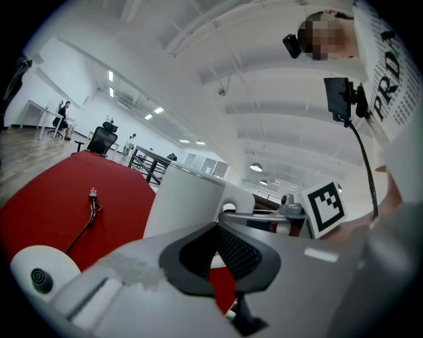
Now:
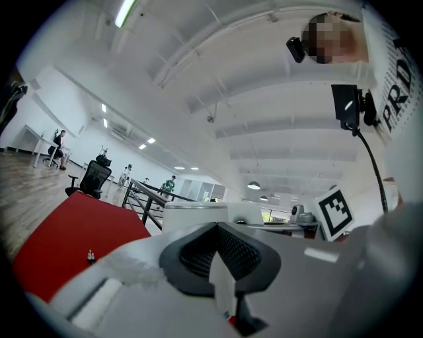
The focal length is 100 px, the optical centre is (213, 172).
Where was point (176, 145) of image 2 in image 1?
[184, 116]
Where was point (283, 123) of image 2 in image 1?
[297, 108]
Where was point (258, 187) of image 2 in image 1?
[260, 169]
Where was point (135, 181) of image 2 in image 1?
[140, 148]
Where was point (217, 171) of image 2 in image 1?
[222, 148]
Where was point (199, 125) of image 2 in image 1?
[210, 97]
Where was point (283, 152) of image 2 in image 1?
[292, 139]
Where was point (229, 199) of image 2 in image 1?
[230, 177]
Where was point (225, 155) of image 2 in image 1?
[232, 133]
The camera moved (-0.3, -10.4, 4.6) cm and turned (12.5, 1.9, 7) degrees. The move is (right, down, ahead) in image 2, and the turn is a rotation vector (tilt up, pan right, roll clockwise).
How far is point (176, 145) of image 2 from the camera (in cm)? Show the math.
Match in image 1: (184, 116)
Lens distortion: too large to triangulate
Depth ≈ 265.1 cm
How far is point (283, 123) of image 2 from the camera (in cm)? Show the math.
Match in image 1: (297, 108)
Lens distortion: too large to triangulate
Depth ≈ 232.8 cm
